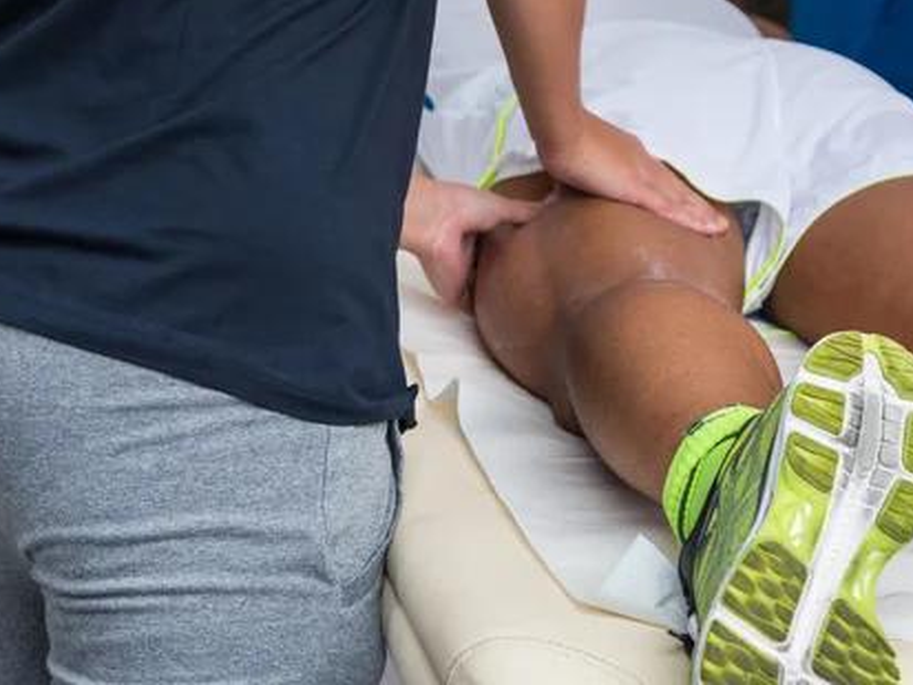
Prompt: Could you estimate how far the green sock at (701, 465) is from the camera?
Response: Depth: 7 ft.

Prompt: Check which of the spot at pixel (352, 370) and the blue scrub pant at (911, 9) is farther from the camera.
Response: That would be the blue scrub pant at (911, 9).

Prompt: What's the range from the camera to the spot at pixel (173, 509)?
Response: Depth: 7 ft.

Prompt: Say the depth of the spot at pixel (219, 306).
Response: Close to 7 ft.

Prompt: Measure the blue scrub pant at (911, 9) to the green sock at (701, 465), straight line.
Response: Close to 5 ft.

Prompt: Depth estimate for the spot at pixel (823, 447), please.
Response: 7 ft, roughly.

